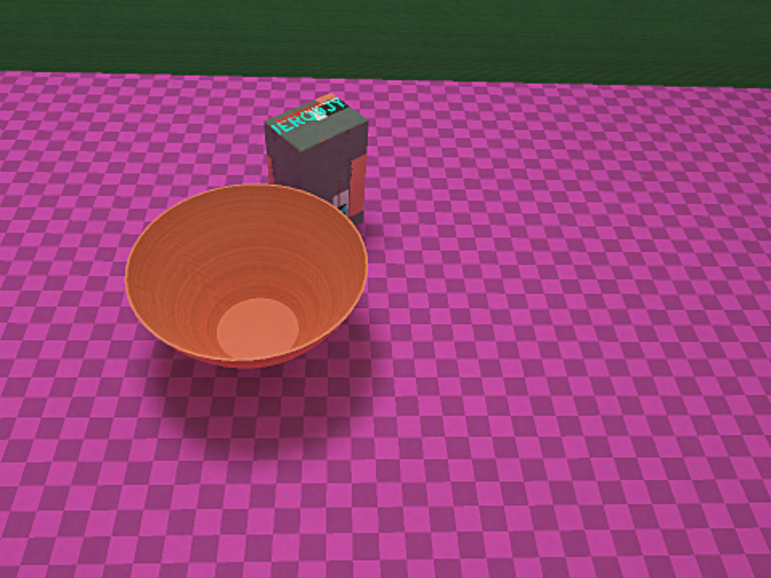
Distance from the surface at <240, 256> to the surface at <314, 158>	7.8 centimetres
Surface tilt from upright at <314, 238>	31°
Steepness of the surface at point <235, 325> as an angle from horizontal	0°
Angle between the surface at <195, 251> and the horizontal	57°
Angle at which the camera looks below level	49°
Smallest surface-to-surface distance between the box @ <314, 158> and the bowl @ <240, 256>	0.6 centimetres
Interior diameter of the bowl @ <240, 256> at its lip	12.9 centimetres
